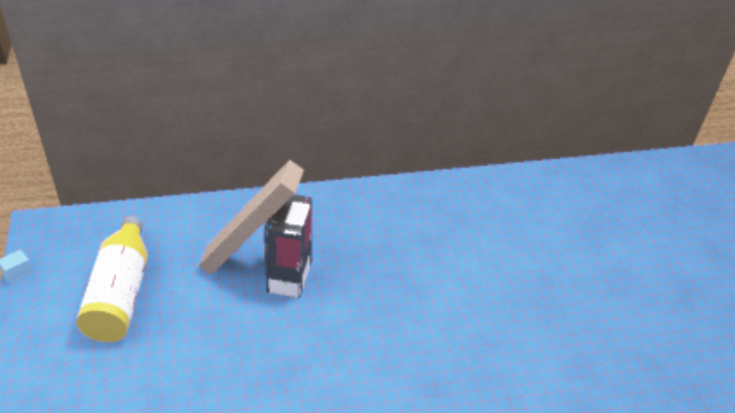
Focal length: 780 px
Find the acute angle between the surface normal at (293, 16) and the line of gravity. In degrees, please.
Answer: Roughly 90 degrees
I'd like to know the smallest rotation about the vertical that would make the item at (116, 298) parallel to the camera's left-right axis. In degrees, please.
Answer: Roughly 90 degrees
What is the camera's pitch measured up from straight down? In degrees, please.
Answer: Roughly 48 degrees
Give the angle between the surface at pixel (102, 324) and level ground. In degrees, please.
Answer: Roughly 90 degrees
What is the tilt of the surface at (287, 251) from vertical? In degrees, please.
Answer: Roughly 0 degrees
